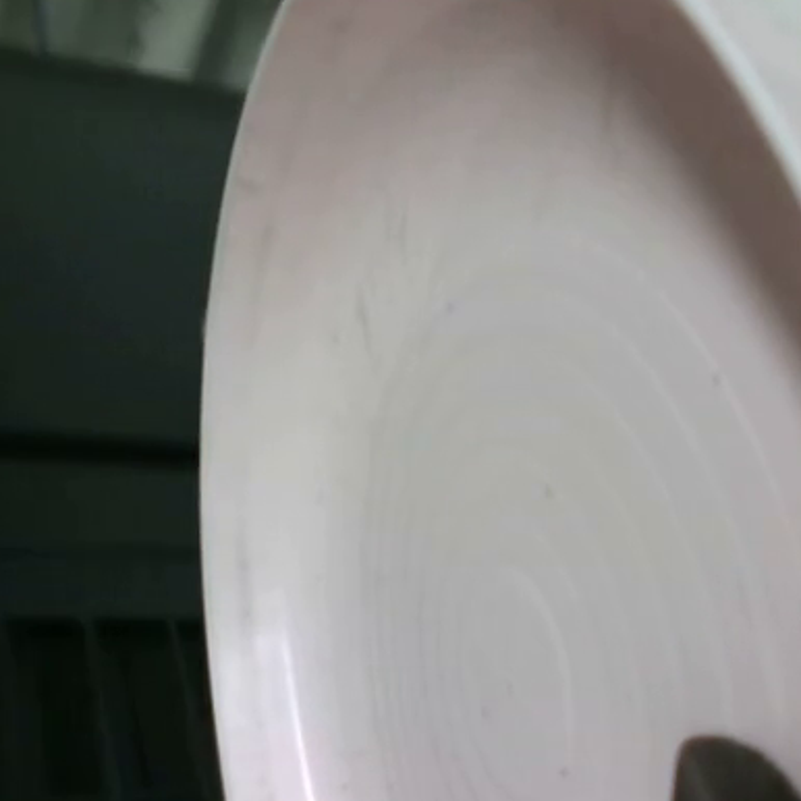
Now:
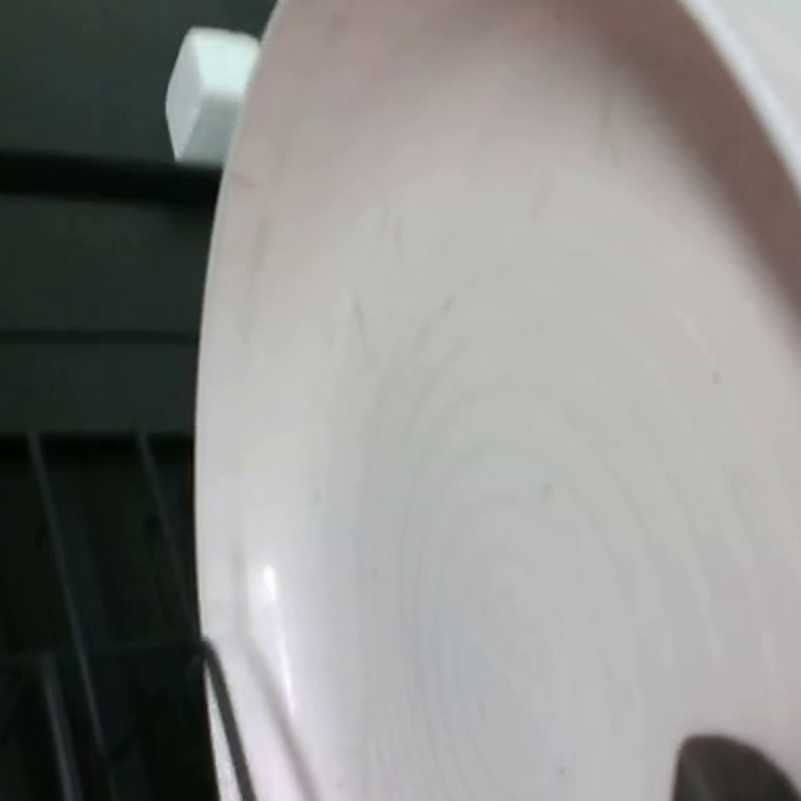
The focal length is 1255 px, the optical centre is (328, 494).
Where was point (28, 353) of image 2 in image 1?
[84, 551]
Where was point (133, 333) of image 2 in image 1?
[169, 535]
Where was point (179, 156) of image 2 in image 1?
hidden
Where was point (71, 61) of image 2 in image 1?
[131, 305]
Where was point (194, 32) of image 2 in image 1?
hidden
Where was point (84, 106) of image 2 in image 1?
[139, 344]
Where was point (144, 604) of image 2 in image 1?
[166, 763]
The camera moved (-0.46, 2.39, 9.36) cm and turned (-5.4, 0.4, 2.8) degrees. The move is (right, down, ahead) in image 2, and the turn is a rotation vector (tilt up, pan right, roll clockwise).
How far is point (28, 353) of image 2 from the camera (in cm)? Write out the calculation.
Same point in image 1: (84, 551)
Lens distortion: small
Corrected for the turn = (84, 551) rotated by (5.4, -0.4, -2.8) degrees = (75, 445)
Parallax in y = 445 - 353 = 92 px
Pixels from centre = 445 - 494 = -49 px
Depth = (focal length * move down - pixels from centre * move ahead) / parallax = (1255 * 2.39 - (-49) * 9.36) / 92 = (2999.45 - (-458.64)) / 92 = 3458.09 / 92 = 37.6 cm
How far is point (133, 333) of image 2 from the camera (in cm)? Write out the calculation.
Same point in image 1: (169, 535)
Lens distortion: small
Corrected for the turn = (169, 535) rotated by (5.4, -0.4, -2.8) degrees = (159, 425)
Parallax in y = 425 - 333 = 92 px
Pixels from centre = 425 - 494 = -69 px
Depth = (focal length * move down - pixels from centre * move ahead) / parallax = (1255 * 2.39 - (-69) * 9.36) / 92 = (2999.45 - (-645.84)) / 92 = 3645.29 / 92 = 39.6 cm
